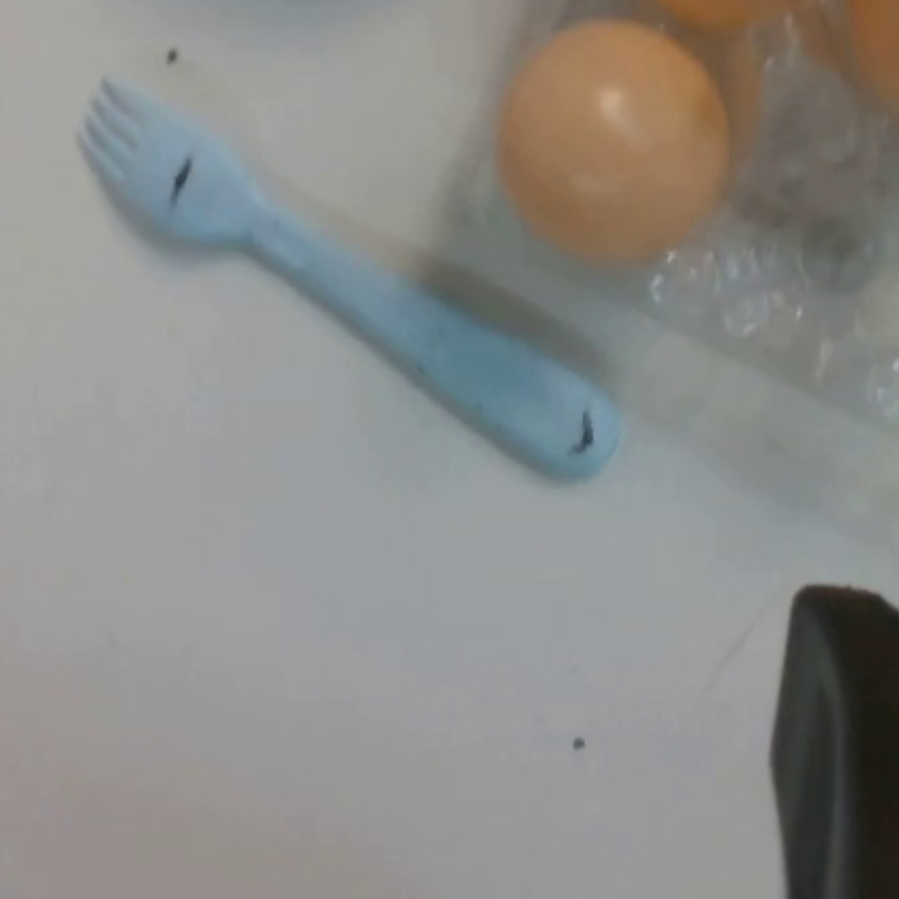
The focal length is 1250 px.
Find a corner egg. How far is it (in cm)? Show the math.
Position in the image: (614, 139)
Endpoints: (531, 225), (697, 58)
Size in the image = √((697 - 531)² + (225 - 58)²) = 235 px
Real size ≈ 4.4 cm
Depth = focal length · real size / size in the image = 1250 · 4.4 / 235 = 23.4 cm
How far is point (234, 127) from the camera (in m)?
0.315
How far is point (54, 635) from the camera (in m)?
0.358
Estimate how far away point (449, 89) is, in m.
0.295
